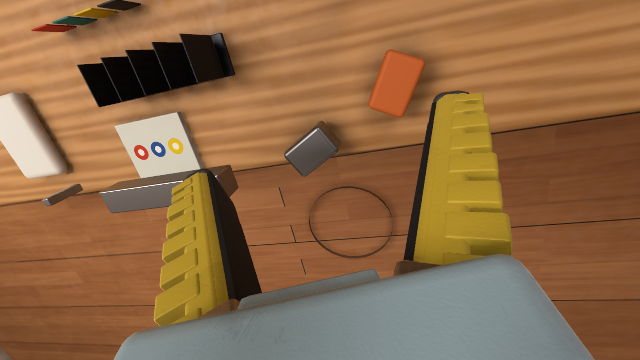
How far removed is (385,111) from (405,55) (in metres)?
0.083

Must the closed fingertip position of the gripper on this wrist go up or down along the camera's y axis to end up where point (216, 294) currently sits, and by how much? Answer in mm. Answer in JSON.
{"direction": "down", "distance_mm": 41}

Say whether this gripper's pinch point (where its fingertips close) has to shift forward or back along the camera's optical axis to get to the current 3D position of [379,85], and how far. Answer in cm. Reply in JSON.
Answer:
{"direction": "forward", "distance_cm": 28.9}

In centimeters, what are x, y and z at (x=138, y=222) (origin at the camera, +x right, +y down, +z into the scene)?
(-114.6, 26.8, 177.8)

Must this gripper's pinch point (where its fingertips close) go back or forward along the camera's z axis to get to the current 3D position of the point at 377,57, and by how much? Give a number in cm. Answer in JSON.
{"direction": "forward", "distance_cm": 31.8}

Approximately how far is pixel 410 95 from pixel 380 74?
56 millimetres

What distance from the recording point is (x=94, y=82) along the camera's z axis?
1.576 ft

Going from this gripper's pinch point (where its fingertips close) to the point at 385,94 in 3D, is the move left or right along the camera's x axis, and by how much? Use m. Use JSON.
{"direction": "right", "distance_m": 0.100}

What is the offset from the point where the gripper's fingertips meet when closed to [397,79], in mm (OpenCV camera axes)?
(115, -139, 280)

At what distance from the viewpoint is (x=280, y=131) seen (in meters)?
0.543

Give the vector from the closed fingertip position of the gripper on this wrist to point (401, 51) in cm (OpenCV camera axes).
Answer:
(12.9, -19.3, 30.8)

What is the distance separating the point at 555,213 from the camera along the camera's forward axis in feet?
4.183

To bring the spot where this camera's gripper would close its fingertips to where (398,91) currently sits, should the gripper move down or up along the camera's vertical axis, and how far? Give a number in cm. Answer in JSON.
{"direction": "up", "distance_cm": 12.3}

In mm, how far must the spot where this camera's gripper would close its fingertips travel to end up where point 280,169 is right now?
1309

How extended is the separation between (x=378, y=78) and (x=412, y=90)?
54 mm

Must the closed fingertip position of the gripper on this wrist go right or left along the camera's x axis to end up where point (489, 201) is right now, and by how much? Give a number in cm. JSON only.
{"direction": "right", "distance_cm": 4.0}

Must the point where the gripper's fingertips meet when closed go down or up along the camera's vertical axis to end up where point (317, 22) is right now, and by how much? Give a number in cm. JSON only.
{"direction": "up", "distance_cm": 24.2}

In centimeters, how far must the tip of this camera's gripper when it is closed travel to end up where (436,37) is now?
39.9

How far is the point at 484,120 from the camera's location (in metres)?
0.094

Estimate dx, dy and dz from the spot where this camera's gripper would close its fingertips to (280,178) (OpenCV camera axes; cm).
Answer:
(-20.5, 0.3, 131.5)
